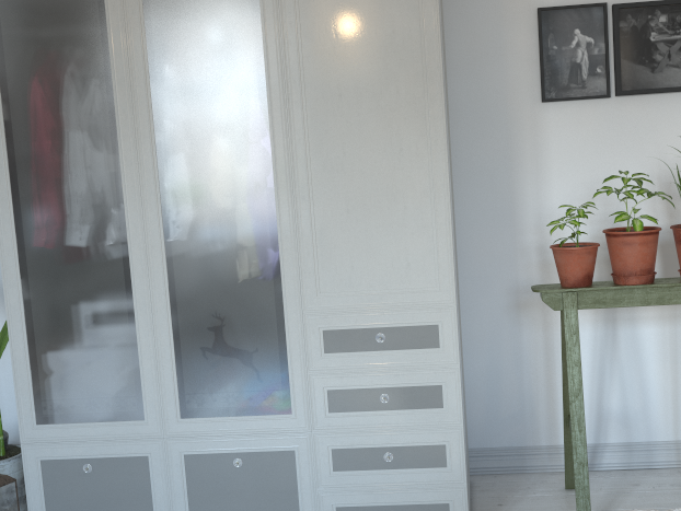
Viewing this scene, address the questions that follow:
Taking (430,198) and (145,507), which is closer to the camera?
(430,198)

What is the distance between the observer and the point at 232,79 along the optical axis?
560cm

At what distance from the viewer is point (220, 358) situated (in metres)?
5.41

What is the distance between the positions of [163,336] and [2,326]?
3.85 feet

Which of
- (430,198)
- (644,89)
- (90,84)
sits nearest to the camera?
(430,198)

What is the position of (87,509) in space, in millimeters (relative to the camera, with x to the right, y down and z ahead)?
(-822, 826, 3192)

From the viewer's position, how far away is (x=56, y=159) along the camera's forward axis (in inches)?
232

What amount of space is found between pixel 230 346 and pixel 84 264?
1023 mm

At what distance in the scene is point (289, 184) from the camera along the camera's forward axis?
117 inches

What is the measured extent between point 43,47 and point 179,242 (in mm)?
1673

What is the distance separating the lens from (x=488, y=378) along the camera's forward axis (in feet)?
12.2

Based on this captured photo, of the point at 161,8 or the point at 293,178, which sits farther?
the point at 161,8

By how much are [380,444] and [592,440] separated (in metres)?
1.08

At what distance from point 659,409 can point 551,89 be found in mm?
1284

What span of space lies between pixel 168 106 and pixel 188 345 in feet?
4.53

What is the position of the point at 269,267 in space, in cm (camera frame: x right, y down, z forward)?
(-38, 7, 527)

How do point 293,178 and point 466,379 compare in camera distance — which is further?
point 466,379

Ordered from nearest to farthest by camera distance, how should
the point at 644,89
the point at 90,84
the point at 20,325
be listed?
1. the point at 20,325
2. the point at 644,89
3. the point at 90,84

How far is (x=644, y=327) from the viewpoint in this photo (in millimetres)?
3621

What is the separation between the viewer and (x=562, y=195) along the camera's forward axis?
3.61 meters

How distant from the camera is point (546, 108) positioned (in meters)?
3.58

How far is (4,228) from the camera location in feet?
10.2

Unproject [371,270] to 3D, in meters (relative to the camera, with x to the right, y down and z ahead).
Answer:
(0.10, 0.05, 2.98)
